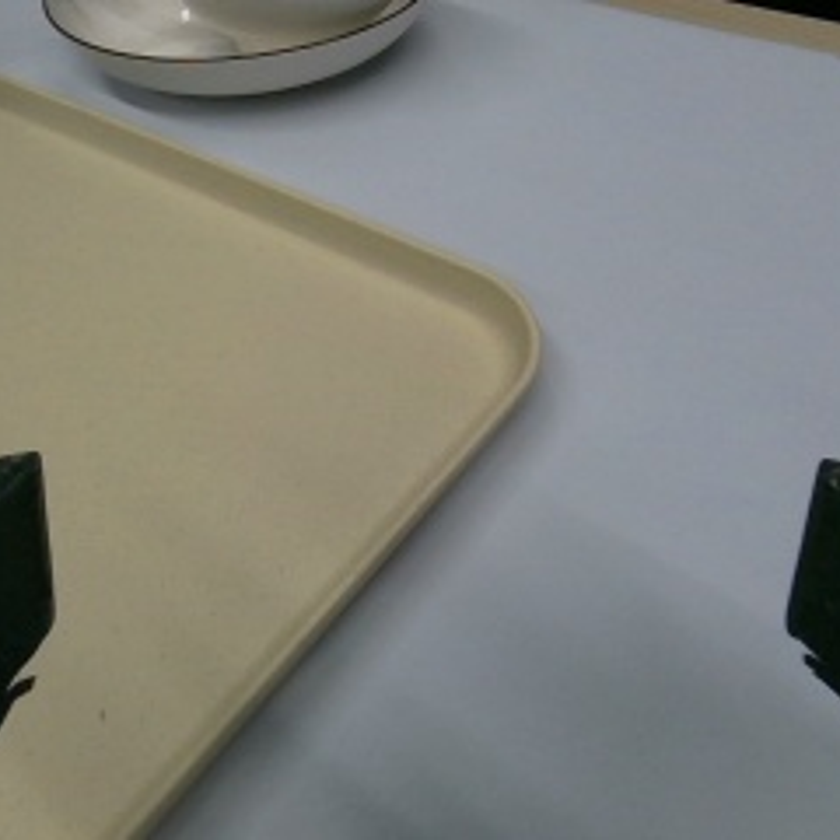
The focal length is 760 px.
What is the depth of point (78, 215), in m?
0.277
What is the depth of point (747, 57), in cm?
33.2
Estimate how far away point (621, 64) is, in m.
0.334
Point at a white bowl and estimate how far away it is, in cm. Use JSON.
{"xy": [232, 61], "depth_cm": 29.8}
